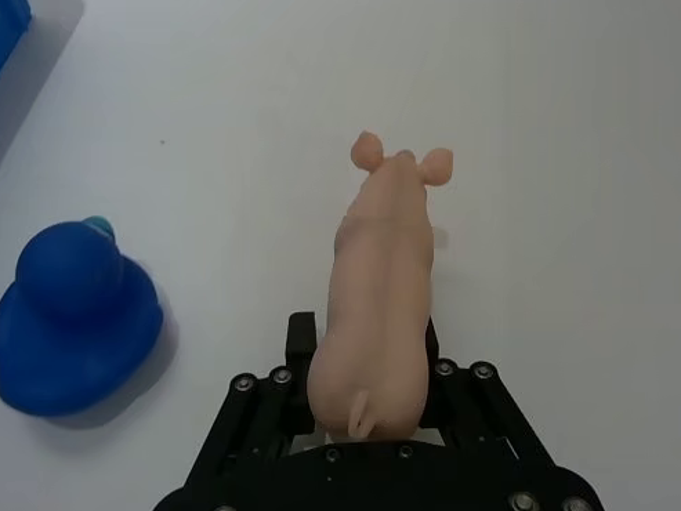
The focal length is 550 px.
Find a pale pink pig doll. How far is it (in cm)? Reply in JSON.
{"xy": [366, 390], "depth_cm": 13.2}
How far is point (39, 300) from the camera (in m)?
0.140
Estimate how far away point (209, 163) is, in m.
0.216
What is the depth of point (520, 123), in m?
0.246
